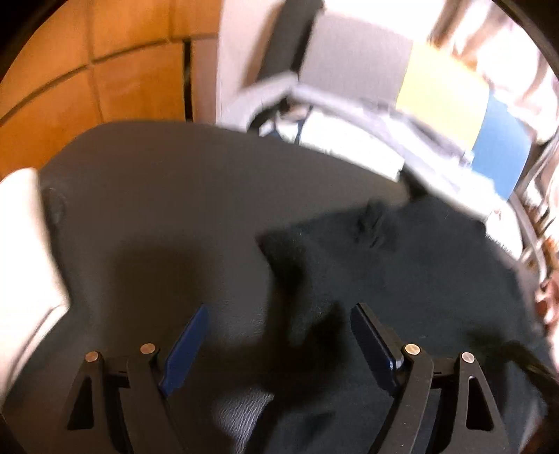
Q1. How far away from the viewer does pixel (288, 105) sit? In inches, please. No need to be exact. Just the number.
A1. 25

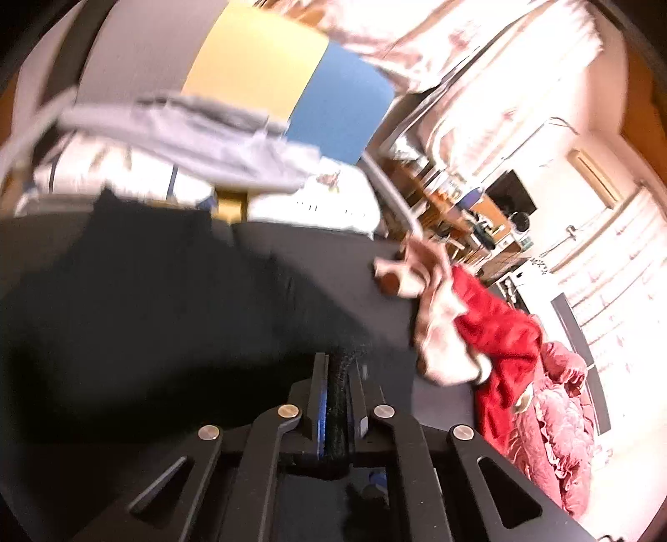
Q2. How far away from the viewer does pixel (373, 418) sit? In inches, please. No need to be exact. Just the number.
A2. 3

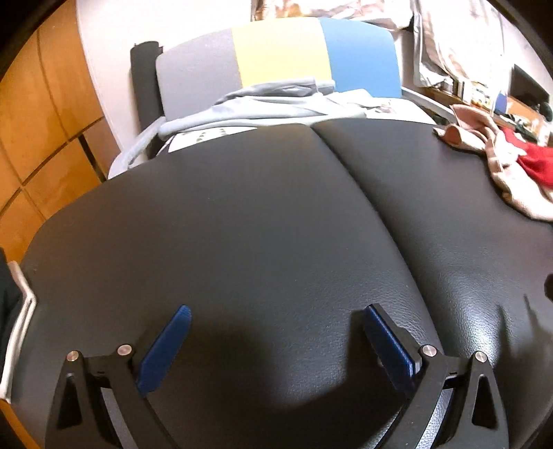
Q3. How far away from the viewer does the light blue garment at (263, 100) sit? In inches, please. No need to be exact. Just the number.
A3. 25

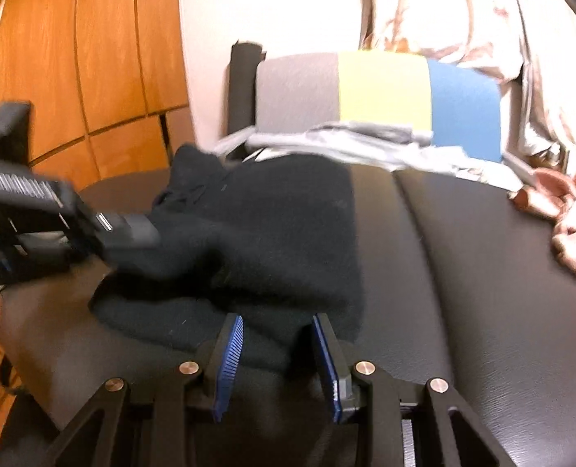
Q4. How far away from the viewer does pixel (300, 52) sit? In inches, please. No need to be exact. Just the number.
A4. 42

